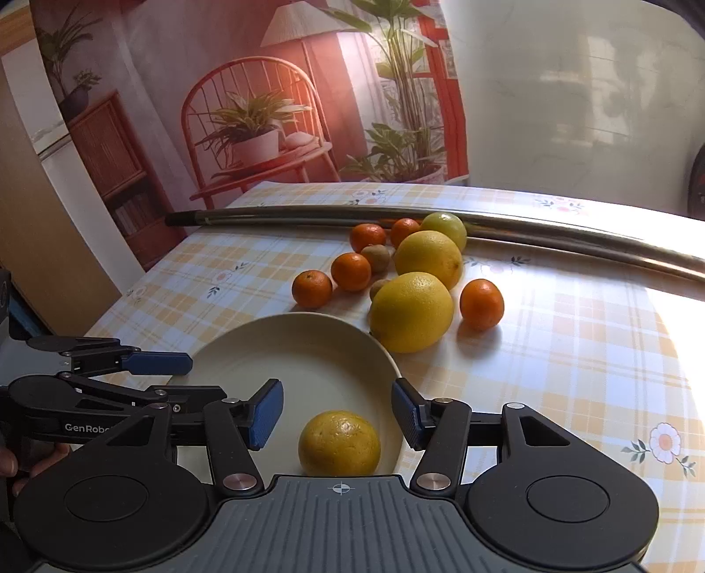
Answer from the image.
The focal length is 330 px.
In this image, the depth of point column 146, row 129 is roughly 0.730 m.
In this image, the depth of point column 130, row 126 is roughly 0.703 m.
In this image, the depth of point column 124, row 434 is roughly 0.067 m.
In this image, the depth of point column 602, row 197 is roughly 0.989 m.
In this image, the depth of point column 517, row 135 is roughly 1.035 m.
In this image, the depth of point column 373, row 194 is roughly 0.470 m.
